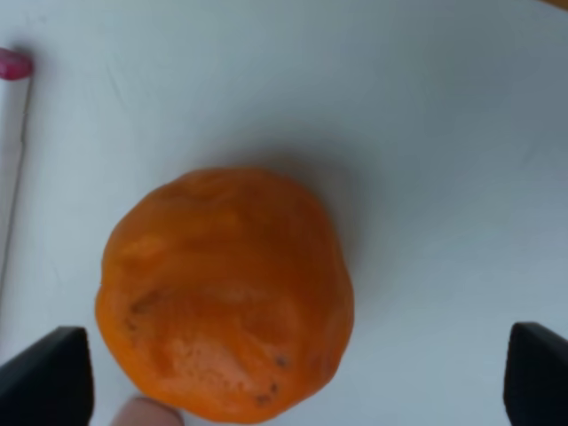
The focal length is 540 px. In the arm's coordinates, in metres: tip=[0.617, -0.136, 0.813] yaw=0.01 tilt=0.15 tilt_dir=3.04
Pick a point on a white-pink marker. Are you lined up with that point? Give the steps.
White-pink marker: pixel (16, 67)
Going straight down, the gripper lands at: (303, 311)
Offset right in the image ≈ -0.093 m
Offset up in the image ≈ 0.052 m
Image right, in the arm's axes = (cos(yaw), sin(yaw)) = (cos(0.01), sin(0.01)) = (1.000, 0.010)
Image up, in the arm's axes = (-sin(yaw), cos(yaw)) = (-0.010, 1.000)
Move = offset right × image right + offset up × image up = -0.093 × (1.000, 0.010) + 0.052 × (-0.010, 1.000) = (-0.094, 0.051) m
Goal = tip + move = (0.617, -0.136) + (-0.094, 0.051) = (0.523, -0.085) m
Distance to move = √((-0.094)² + 0.051²) = 0.107 m
Lined up (within 0.02 m)? 0.107 ≥ 0.02, so no
